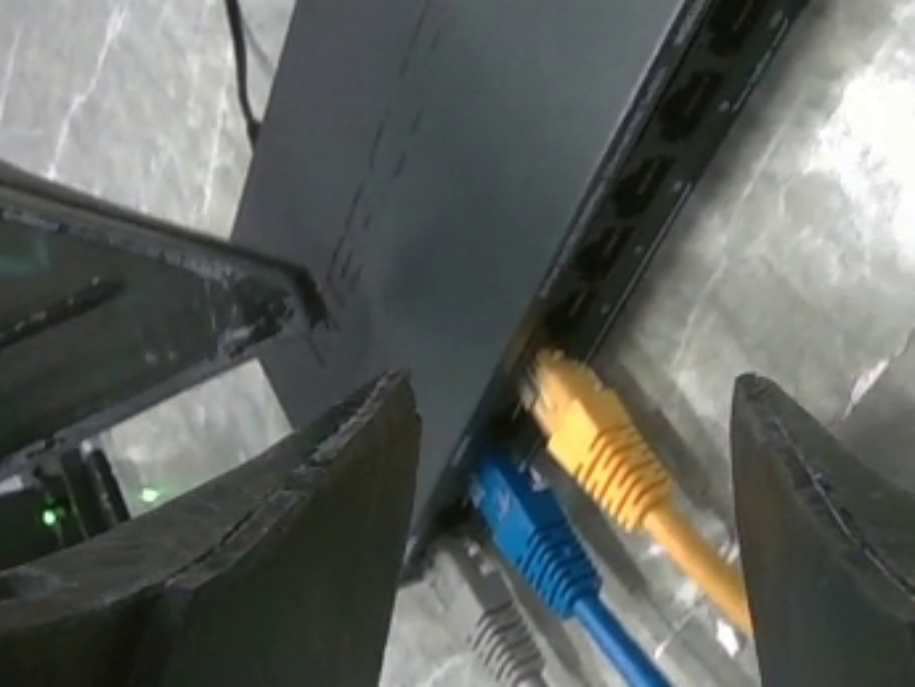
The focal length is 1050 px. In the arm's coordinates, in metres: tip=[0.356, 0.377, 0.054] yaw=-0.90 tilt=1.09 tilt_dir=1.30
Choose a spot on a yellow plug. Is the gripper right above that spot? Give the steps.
Yellow plug: at (595, 438)
Where the gripper would land: (743, 373)
Offset right in the picture ≈ -0.018 m
Offset up in the picture ≈ -0.011 m
Picture right, in the arm's axes = (cos(yaw), sin(yaw)) = (cos(-0.90), sin(-0.90)) = (0.622, -0.783)
Picture up, in the arm's axes = (-sin(yaw), cos(yaw)) = (0.783, 0.622)
Move = offset right × picture right + offset up × picture up = -0.018 × (0.622, -0.783) + (-0.011) × (0.783, 0.622) = (-0.020, 0.007) m
Goal = tip + move = (0.356, 0.377) + (-0.020, 0.007) = (0.336, 0.384) m
Distance to move = √((-0.020)² + 0.007²) = 0.021 m
Lined up (within 0.02 m)? 0.021 ≥ 0.02, so no
